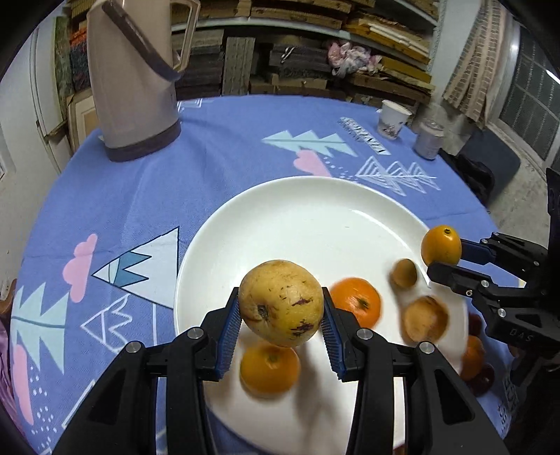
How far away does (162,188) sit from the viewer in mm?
243

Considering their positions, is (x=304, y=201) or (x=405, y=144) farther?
(x=405, y=144)

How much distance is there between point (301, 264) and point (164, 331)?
13.3 centimetres

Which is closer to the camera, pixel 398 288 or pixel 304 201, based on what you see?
pixel 398 288

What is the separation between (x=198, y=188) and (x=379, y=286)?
0.758ft

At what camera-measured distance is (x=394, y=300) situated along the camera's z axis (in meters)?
0.177

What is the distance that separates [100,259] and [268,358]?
20.2 cm

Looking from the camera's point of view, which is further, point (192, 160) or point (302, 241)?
point (192, 160)

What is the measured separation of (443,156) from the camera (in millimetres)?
943

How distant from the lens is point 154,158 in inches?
11.28

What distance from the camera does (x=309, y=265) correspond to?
19.1 centimetres

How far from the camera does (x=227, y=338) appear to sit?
0.080 metres

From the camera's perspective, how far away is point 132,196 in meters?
0.229

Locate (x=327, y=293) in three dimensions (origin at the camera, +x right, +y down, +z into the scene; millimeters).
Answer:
(24, 28, 108)

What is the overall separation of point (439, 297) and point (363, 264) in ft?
0.305

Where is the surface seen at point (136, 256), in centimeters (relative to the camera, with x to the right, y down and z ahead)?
(-14.5, 1.8, 18.2)

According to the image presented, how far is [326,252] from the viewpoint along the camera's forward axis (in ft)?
0.664

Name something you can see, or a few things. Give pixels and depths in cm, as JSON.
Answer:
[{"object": "white plate", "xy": [298, 210], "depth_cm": 21.9}, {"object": "yellow speckled fruit", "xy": [282, 303], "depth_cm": 8.8}, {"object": "small brown fruit", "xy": [403, 273], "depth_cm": 17.4}, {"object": "can", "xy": [429, 138], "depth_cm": 36.3}, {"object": "paper cup", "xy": [392, 119], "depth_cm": 38.9}, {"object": "tan fruit", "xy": [424, 319], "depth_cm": 13.6}]
